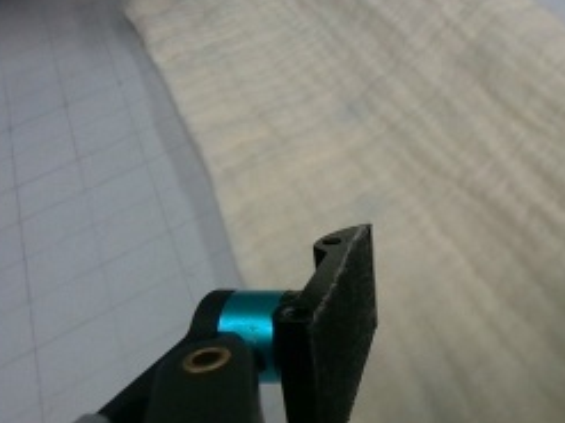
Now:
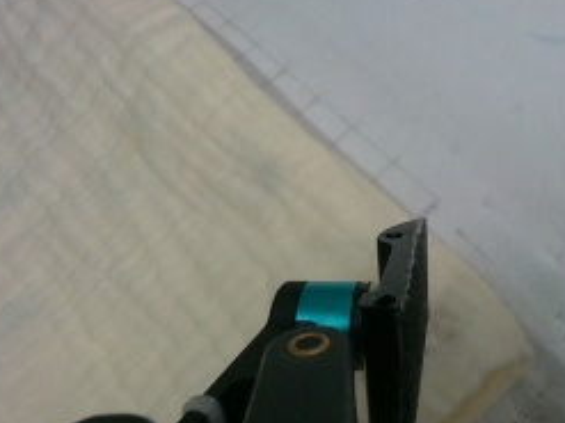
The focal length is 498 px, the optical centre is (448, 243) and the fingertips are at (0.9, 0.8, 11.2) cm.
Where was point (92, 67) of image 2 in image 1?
[433, 11]
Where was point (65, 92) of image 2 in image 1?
[405, 30]
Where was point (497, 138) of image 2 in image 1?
out of view
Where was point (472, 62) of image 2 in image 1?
out of view
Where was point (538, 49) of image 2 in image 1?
out of view
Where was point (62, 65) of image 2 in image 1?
[402, 7]
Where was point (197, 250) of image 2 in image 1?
[548, 166]
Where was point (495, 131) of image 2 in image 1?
out of view
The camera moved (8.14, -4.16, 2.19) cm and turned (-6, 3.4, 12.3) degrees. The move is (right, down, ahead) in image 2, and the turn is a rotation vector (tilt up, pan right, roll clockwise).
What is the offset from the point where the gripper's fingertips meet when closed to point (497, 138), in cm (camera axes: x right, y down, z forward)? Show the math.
Same point in image 1: out of view, so can't triangulate
Depth ≈ 14.8 cm
Right of the camera = (x − centre x) × depth ÷ focal length = (497 − 448) × 14.8 ÷ 498 = 1.5 cm
Down from the camera = (y − centre y) × depth ÷ focal length = (138 − 243) × 14.8 ÷ 498 = -3.1 cm
From the fingertips = (right, down, depth) − fingertips = (1.5, -3.1, 14.8) − (0.9, 0.8, 11.2) = (0.6, -3.9, 3.6) cm
Between the fingers? no
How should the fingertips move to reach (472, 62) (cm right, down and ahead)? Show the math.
Same point in image 1: out of view, so can't triangulate
Depth ≈ 16.2 cm
Right of the camera = (x − centre x) × depth ÷ focal length = (472 − 448) × 16.2 ÷ 498 = 0.8 cm
Down from the camera = (y − centre y) × depth ÷ focal length = (62 − 243) × 16.2 ÷ 498 = -5.9 cm
From the fingertips = (right, down, depth) − fingertips = (0.8, -5.9, 16.2) − (0.9, 0.8, 11.2) = (-0.1, -6.7, 5.0) cm
Between the fingers? no
